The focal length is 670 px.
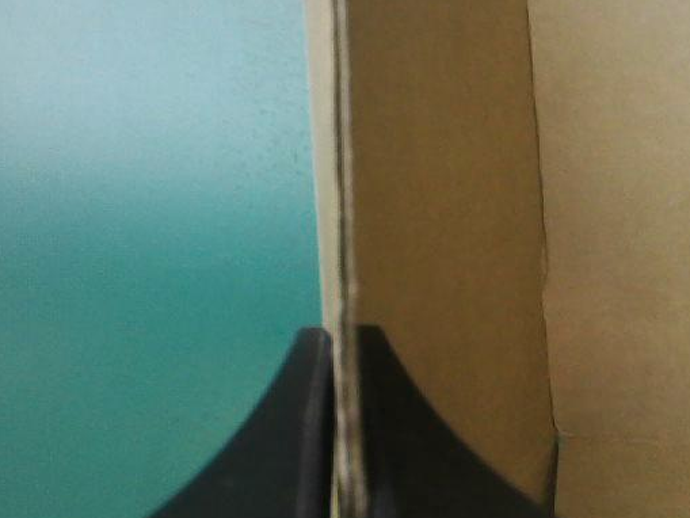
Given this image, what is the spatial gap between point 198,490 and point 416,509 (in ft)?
0.07

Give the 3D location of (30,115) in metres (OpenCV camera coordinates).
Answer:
(-0.219, -0.100, 0.460)

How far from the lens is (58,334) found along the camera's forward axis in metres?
0.47

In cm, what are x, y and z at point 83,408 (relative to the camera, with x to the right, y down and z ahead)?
(-17.7, 10.1, 46.6)

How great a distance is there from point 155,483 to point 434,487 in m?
0.41

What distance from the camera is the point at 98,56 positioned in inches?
16.78

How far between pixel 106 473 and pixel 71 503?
0.144 ft

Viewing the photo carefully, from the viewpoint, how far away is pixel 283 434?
8.4cm

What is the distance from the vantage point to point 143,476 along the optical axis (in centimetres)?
44.6

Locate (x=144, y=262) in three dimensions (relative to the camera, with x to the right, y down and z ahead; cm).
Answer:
(-12.8, 0.2, 42.8)

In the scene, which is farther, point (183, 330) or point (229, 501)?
point (183, 330)

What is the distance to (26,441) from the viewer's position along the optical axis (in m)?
0.50

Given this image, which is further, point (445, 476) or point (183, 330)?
point (183, 330)

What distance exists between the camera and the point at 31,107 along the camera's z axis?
1.505 feet

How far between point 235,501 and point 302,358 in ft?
0.12

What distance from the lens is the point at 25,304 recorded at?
48.3cm

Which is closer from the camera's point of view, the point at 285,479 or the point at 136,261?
the point at 285,479

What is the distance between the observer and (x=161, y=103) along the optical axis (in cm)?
40.8

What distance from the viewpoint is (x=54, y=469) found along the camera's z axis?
0.48 m

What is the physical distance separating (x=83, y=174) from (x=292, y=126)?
0.16m

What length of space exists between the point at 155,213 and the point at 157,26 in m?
0.12
